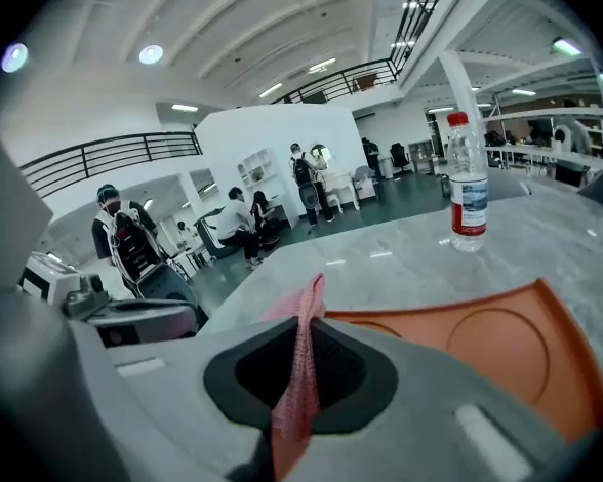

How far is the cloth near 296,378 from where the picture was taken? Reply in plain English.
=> The cloth near 296,378 sits 0.08 meters from the camera.
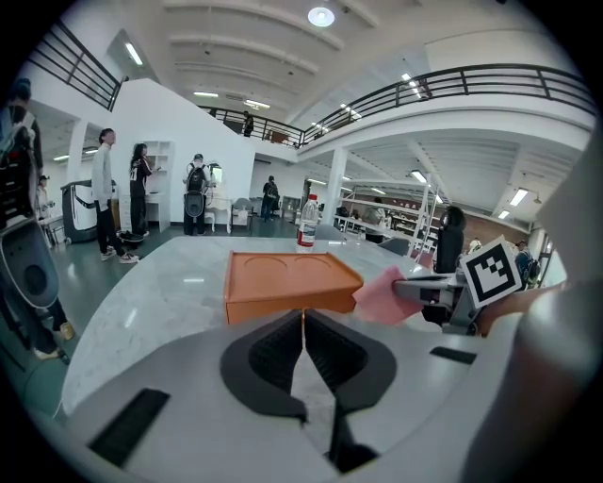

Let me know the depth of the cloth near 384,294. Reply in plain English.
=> The camera sees the cloth near 384,294 at a depth of 0.24 meters.
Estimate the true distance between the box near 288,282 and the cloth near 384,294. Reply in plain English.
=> Measured point to point, the box near 288,282 and the cloth near 384,294 are 0.18 meters apart.
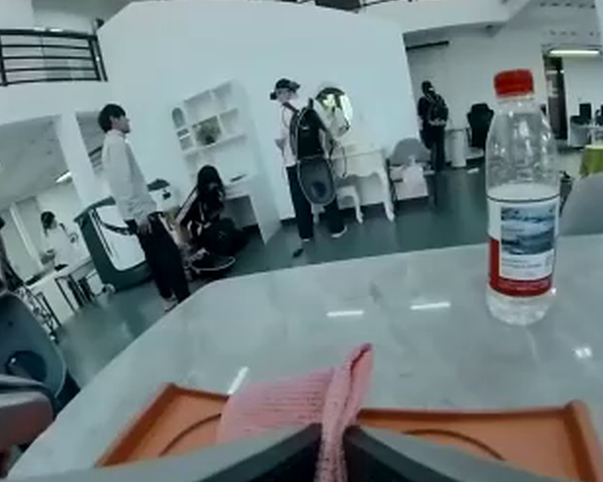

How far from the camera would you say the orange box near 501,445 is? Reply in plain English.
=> Measured from the camera, the orange box near 501,445 is 0.09 meters away.
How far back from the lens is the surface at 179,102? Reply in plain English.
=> The camera is separated from the surface at 179,102 by 3.47 meters.
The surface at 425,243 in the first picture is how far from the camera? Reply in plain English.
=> The surface at 425,243 in the first picture has a depth from the camera of 0.27 meters.
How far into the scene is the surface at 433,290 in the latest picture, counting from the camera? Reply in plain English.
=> The surface at 433,290 in the latest picture lies at roughly 0.34 meters from the camera.
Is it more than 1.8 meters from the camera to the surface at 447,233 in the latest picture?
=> Yes
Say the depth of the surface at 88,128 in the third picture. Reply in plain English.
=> The surface at 88,128 in the third picture lies at roughly 3.74 meters from the camera.
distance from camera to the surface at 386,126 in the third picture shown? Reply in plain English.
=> The surface at 386,126 in the third picture shown has a depth from the camera of 3.04 meters.
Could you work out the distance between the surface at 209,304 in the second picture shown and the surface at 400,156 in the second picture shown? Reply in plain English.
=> The distance separating the surface at 209,304 in the second picture shown and the surface at 400,156 in the second picture shown is roughly 4.13 meters.
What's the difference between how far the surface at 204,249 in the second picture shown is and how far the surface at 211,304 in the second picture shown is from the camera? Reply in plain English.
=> Depth-wise, the surface at 204,249 in the second picture shown exceeds the surface at 211,304 in the second picture shown by 0.20 meters.
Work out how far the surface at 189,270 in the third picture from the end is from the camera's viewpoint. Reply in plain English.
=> The distance between the lens and the surface at 189,270 in the third picture from the end is 3.52 meters.
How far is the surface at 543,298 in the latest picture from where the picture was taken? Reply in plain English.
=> In camera coordinates, the surface at 543,298 in the latest picture has a depth of 0.22 meters.
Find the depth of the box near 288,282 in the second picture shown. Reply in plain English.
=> From the lens, the box near 288,282 in the second picture shown is about 0.23 meters away.
